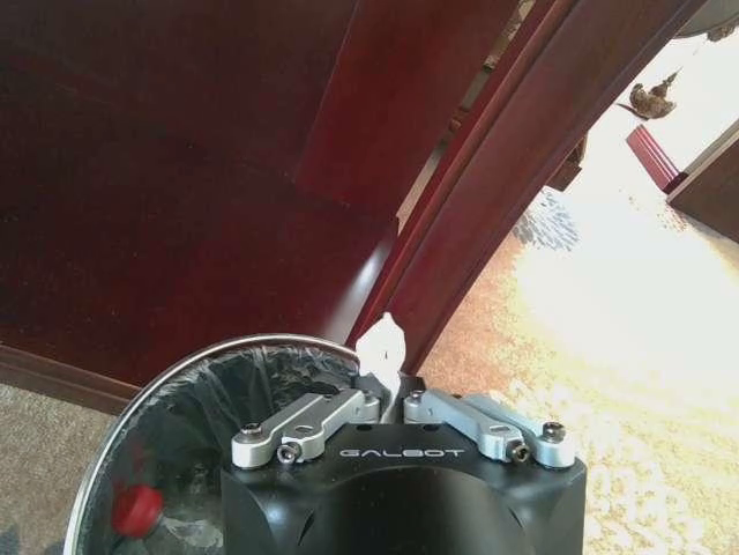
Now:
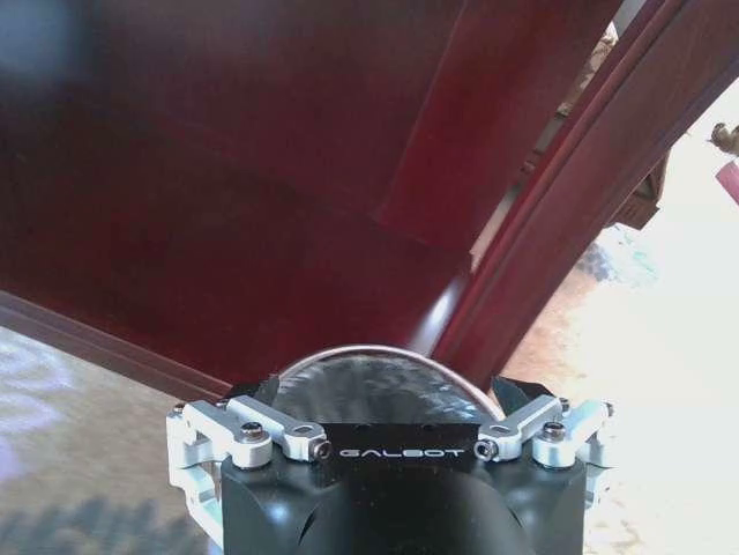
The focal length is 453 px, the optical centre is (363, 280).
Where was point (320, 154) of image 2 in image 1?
[224, 104]
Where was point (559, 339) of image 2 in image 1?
[487, 304]
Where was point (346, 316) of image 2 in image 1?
[260, 291]
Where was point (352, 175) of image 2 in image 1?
[263, 130]
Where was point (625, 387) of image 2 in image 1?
[549, 349]
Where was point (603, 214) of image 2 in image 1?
[541, 173]
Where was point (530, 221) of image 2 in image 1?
[460, 181]
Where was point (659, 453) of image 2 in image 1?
[580, 412]
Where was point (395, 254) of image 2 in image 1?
[315, 220]
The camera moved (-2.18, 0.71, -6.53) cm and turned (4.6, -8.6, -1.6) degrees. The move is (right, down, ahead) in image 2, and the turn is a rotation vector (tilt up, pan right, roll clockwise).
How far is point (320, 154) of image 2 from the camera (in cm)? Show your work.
Same point in image 1: (224, 104)
Lens distortion: small
Corrected for the turn = (224, 104) rotated by (-4.6, 8.6, 1.6) degrees = (302, 147)
Disparity in x = 302 - 320 = -18 px
Pixels from centre = 302 - 363 = -61 px
Depth = (focal length * move right - pixels from centre * move ahead) / disparity = (453 * (-2.18) - (-61) * (-6.53)) / (-18) = (-987.54 - 398.33) / (-18) = -1385.87 / (-18) = 77.0 cm
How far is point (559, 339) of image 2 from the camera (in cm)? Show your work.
Same point in image 1: (487, 304)
Lens distortion: small
Corrected for the turn = (487, 304) rotated by (-4.6, 8.6, 1.6) degrees = (564, 348)
Disparity in y = 348 - 339 = 9 px, too small to triangulate
Depth by eye ~ 93.5 cm
